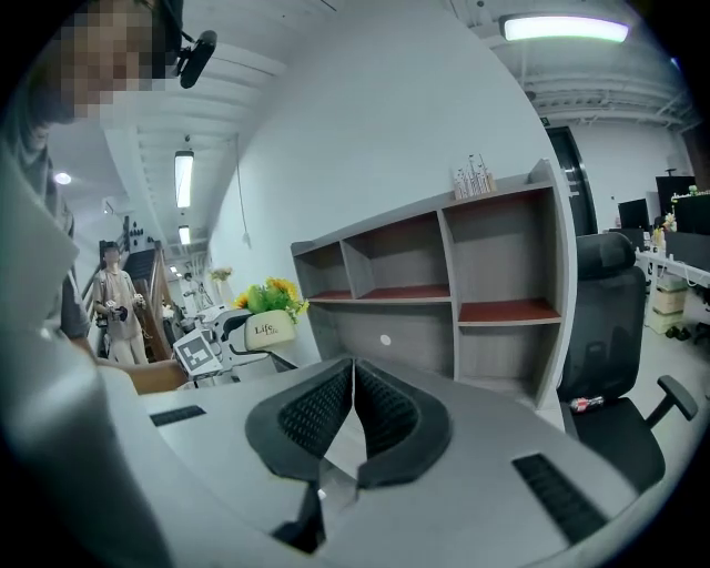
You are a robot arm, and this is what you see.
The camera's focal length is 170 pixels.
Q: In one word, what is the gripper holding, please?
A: Nothing
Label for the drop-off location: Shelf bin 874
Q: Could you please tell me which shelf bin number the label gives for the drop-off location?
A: The label gives shelf bin 874.
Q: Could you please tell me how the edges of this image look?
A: The image has a wide fisheye look, with curved distortion and dark corners.
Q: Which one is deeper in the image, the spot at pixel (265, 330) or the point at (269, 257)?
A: The point at (269, 257)
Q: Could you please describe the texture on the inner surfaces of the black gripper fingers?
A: The inner surfaces have a grid-like, textured pattern.
